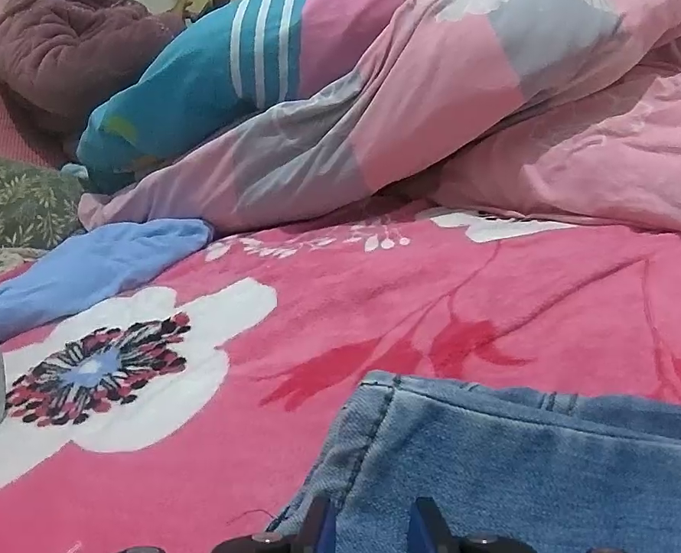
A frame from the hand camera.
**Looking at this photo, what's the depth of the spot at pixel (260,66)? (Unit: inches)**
23.2 in

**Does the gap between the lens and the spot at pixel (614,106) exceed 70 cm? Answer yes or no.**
no

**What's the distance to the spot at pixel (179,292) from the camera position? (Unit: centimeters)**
44.6 cm

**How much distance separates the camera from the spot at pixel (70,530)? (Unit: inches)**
7.9 in

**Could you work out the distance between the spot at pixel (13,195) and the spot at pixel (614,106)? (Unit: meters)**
0.743 m

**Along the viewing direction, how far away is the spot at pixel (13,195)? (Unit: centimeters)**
69.7 cm

